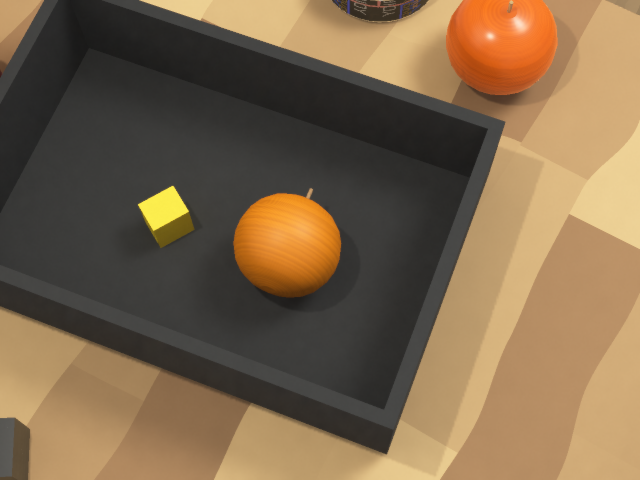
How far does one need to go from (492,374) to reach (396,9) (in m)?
0.261

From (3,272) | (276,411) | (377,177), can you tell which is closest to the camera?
(3,272)

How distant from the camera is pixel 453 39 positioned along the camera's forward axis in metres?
0.701

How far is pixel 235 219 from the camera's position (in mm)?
703

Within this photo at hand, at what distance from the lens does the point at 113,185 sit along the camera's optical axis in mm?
713

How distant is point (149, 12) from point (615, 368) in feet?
1.206

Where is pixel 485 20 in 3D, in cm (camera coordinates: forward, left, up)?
(68.4, -10.6, 14.0)

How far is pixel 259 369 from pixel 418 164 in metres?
0.200

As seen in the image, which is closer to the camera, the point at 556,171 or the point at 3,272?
the point at 3,272

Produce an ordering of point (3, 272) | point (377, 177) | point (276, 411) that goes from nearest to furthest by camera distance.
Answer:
point (3, 272)
point (276, 411)
point (377, 177)

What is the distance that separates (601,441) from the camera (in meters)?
0.650

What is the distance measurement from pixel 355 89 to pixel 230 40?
84 millimetres

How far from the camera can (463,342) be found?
67.4cm

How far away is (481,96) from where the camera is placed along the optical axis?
0.738 meters

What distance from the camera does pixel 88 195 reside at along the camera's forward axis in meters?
0.710

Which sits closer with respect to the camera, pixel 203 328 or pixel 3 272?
pixel 3 272

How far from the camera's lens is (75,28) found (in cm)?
72.0

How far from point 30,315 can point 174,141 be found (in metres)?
0.150

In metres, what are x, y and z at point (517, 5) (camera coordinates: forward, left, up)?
(0.685, -0.126, 0.150)

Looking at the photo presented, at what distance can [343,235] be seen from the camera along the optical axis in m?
0.698

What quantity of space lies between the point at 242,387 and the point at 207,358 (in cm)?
4.4

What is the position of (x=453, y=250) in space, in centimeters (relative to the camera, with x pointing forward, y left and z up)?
(61.6, -7.7, -0.6)

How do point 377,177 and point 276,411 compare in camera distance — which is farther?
point 377,177
